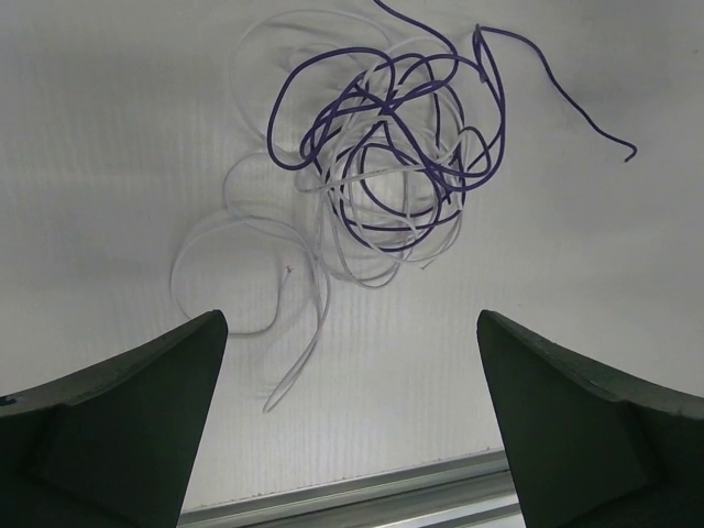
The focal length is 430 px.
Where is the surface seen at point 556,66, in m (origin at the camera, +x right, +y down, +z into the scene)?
(0.109, -0.111, 0.231)

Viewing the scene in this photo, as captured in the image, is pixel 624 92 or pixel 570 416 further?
pixel 624 92

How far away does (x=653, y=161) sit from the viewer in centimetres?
26.8

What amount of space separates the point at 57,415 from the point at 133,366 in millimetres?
27

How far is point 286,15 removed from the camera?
0.611ft

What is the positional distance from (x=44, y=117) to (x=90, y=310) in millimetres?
82

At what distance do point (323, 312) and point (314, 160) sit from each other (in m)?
0.078

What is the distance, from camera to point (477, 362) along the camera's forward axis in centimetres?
26.7

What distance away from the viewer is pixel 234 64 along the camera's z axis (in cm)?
18.5

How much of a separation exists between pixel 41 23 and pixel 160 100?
0.047m

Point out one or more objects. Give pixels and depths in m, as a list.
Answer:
- knot [385, 165]: 0.217 m

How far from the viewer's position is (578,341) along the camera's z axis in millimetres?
288

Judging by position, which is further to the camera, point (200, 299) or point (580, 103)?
point (580, 103)

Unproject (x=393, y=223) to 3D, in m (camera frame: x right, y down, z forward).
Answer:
(0.020, -0.025, 0.226)

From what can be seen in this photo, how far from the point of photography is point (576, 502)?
0.084 meters

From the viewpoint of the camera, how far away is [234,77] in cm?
18.6

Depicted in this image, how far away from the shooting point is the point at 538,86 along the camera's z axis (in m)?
0.231

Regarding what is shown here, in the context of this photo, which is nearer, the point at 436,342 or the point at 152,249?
the point at 152,249
